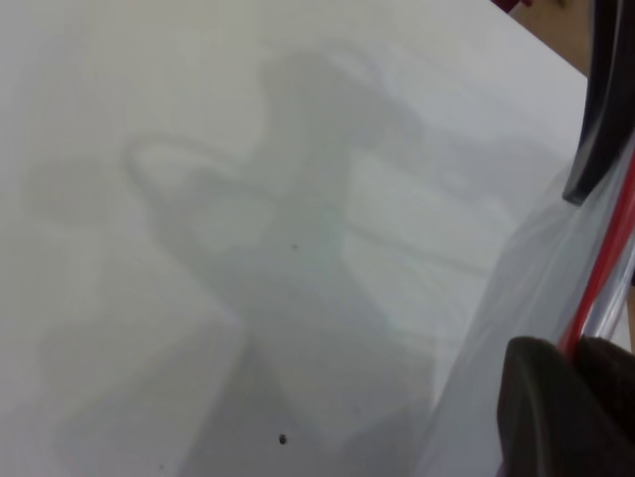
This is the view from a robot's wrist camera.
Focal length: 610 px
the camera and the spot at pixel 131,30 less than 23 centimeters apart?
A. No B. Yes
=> A.
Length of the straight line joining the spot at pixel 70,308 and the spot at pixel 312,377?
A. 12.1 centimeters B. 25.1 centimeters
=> A.
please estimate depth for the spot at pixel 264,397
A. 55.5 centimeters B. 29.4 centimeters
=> B.
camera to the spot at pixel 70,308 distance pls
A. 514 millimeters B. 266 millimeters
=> B.
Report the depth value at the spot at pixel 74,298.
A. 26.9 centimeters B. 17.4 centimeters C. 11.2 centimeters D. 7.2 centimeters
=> A.
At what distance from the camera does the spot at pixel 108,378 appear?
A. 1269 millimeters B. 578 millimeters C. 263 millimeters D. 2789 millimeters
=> C.
